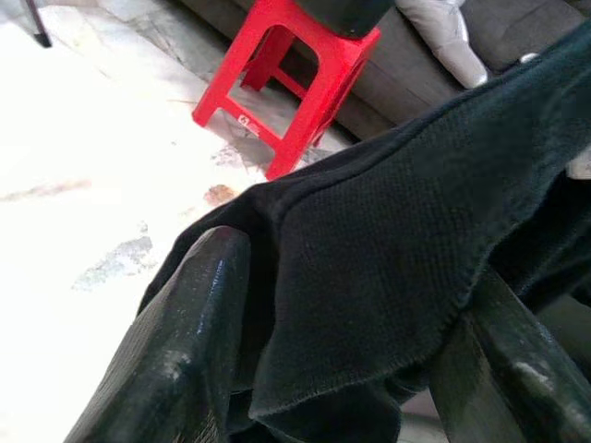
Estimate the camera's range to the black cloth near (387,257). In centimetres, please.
7.2 centimetres
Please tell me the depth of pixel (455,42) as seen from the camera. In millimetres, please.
1043 millimetres
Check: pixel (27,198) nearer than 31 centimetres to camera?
nope
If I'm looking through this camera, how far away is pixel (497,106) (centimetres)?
6.7 centimetres
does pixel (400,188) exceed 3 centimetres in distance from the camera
yep
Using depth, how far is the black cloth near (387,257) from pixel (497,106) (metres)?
0.034 metres
